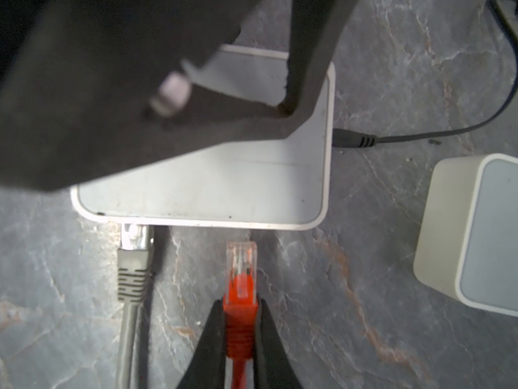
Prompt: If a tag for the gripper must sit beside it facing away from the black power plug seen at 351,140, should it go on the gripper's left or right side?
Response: left

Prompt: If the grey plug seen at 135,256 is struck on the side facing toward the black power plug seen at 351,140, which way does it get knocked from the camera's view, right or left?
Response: left

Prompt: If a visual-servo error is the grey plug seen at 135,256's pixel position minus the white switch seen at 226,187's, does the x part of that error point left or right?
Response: left

